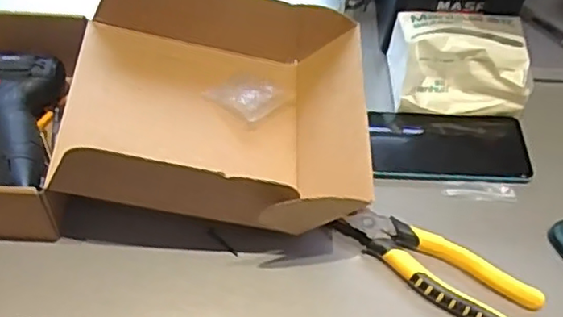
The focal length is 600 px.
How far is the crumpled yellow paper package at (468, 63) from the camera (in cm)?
58.6
